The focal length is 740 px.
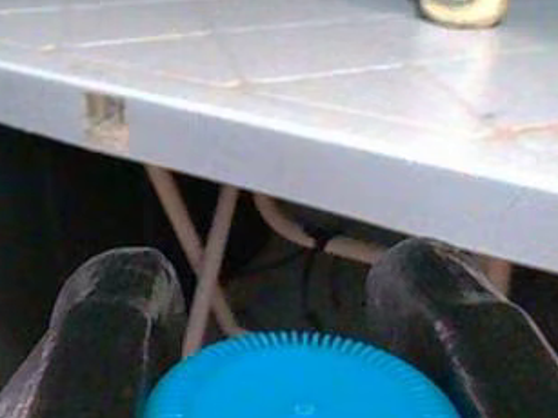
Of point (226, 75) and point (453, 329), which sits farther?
point (226, 75)

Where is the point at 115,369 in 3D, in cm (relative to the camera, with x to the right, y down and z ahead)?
(-1.5, 1.5, 6.6)

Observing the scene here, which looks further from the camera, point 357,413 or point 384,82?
point 384,82

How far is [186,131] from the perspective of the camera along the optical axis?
39.2cm

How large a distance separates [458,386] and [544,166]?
0.923 ft

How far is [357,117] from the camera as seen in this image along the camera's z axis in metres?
0.375

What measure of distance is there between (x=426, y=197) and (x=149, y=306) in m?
0.279

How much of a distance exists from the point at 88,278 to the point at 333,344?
2.8 centimetres

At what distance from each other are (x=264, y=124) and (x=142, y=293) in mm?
293

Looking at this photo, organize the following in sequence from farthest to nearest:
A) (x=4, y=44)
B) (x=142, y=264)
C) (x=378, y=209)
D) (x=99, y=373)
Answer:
1. (x=4, y=44)
2. (x=378, y=209)
3. (x=142, y=264)
4. (x=99, y=373)

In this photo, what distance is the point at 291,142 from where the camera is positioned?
36.4cm

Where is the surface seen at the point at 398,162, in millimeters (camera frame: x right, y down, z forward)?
(54, -21, 343)

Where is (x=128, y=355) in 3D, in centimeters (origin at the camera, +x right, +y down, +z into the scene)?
(-1.4, 1.4, 6.9)

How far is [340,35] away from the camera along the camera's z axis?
1.682 ft

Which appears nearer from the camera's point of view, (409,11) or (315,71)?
(315,71)

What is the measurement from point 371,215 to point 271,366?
11.65 inches

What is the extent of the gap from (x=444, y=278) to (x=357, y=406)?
2.3 centimetres

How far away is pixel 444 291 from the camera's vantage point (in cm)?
8.3

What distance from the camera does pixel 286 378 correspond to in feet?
0.233

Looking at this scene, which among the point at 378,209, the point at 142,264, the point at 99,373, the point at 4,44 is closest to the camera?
the point at 99,373

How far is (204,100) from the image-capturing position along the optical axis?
38.7cm

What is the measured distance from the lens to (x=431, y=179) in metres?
0.338

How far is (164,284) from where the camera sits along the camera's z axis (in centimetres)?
8.5
